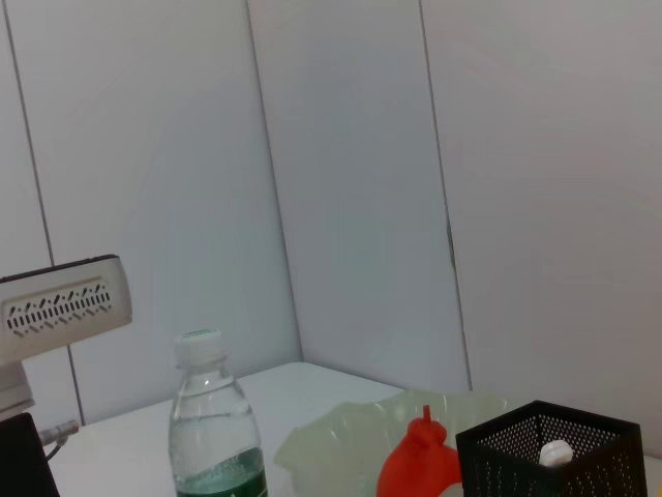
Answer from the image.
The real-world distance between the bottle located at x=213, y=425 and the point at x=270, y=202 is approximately 63.3 cm.
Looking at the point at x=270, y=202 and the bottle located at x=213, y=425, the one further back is the point at x=270, y=202.
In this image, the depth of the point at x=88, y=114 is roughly 85.1 cm.
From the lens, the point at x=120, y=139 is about 87.5 cm away.
